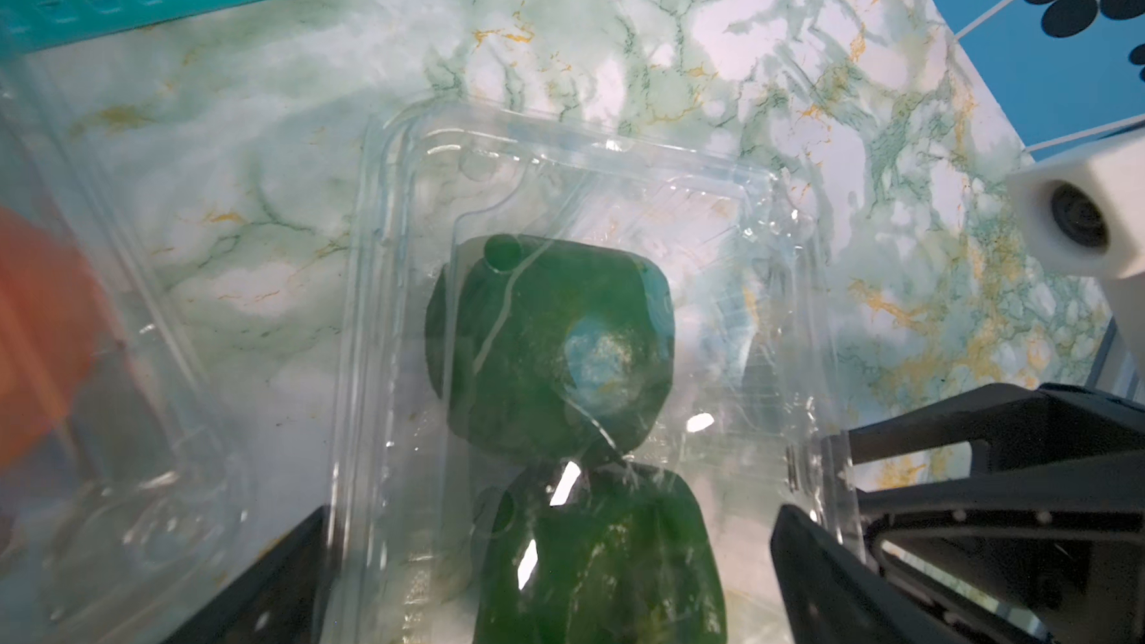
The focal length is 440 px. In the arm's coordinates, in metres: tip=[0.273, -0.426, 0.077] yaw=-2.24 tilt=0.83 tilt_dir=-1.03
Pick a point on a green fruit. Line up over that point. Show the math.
Green fruit: at (604, 617)
Going straight down, the gripper lands at: (484, 488)
Offset right in the image ≈ 0.013 m
Offset up in the image ≈ -0.019 m
Image right, in the arm's axes = (cos(yaw), sin(yaw)) = (cos(-2.24), sin(-2.24)) = (-0.620, -0.784)
Image up, in the arm's axes = (-sin(yaw), cos(yaw)) = (0.784, -0.620)
Move = offset right * image right + offset up * image up = 0.013 * (-0.620, -0.784) + (-0.019) * (0.784, -0.620) = (-0.023, 0.002) m
Goal = tip + move = (0.273, -0.426) + (-0.023, 0.002) = (0.250, -0.424) m
Length of the move = sqrt((-0.023)^2 + 0.002^2) = 0.023 m
Lined up already (within 0.02 m)? 0.023 >= 0.02, so no
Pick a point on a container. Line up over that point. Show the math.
Container: at (500, 198)
Going straight down, the gripper lands at: (484, 488)
Offset right in the image ≈ 0.001 m
Offset up in the image ≈ 0.102 m
Image right, in the arm's axes = (cos(yaw), sin(yaw)) = (cos(-2.24), sin(-2.24)) = (-0.620, -0.784)
Image up, in the arm's axes = (-sin(yaw), cos(yaw)) = (0.784, -0.620)
Move = offset right * image right + offset up * image up = 0.001 * (-0.620, -0.784) + 0.102 * (0.784, -0.620) = (0.079, -0.064) m
Goal = tip + move = (0.273, -0.426) + (0.079, -0.064) = (0.352, -0.490) m
Length of the move = sqrt(0.079^2 + (-0.064)^2) = 0.102 m
Lined up already (within 0.02 m)? 0.102 >= 0.02, so no
